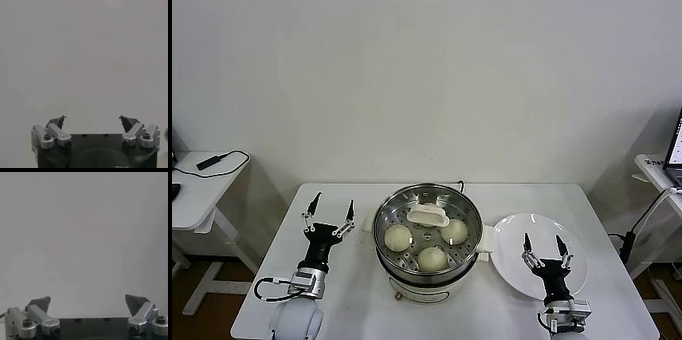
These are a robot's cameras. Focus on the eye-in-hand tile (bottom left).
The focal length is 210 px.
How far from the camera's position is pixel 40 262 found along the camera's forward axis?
59.8 centimetres

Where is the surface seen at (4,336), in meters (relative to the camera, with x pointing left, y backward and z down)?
(0.195, -0.500, 0.196)

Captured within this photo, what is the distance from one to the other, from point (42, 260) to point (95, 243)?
6.56 inches

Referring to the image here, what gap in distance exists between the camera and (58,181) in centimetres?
58.5

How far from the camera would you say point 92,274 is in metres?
0.628

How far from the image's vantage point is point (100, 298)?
0.637 metres

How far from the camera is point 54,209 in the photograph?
59.1cm

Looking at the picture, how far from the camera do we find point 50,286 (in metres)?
0.609

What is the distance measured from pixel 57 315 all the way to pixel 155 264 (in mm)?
347

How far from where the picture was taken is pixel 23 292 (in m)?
0.597

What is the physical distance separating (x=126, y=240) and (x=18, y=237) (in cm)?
32.2

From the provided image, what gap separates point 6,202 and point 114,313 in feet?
1.502

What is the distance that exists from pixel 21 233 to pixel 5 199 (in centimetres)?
10.2

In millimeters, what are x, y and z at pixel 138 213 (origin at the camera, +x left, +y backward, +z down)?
(-168, -640, -131)

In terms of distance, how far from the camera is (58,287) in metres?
0.614

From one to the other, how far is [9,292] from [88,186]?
0.386m

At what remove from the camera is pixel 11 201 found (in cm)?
56.6

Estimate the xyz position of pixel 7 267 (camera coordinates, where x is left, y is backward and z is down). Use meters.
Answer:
(0.217, -0.583, 0.032)
